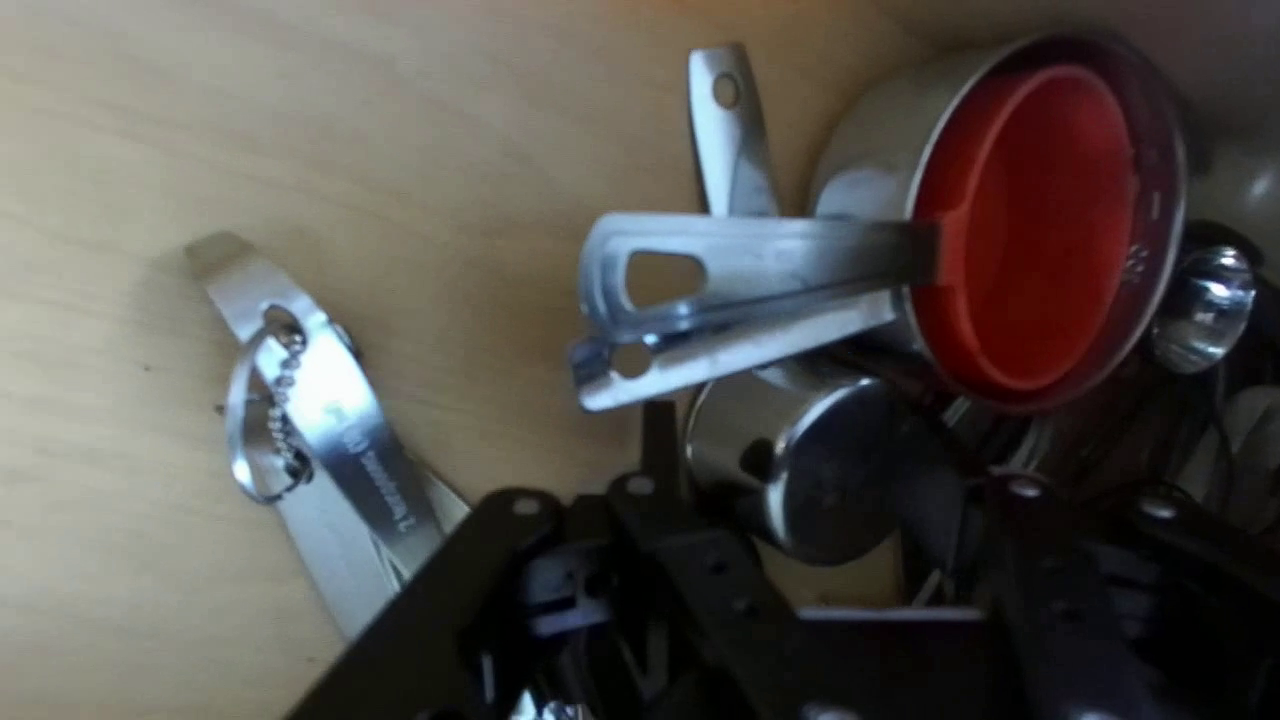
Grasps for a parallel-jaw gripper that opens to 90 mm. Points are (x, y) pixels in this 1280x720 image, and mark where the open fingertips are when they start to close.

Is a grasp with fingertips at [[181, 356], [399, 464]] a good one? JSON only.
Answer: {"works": false, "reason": "finger_hits_object"}

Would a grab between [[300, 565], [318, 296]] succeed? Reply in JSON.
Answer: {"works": false, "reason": "slips"}

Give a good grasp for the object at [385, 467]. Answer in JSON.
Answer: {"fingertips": [[177, 512], [437, 384]]}

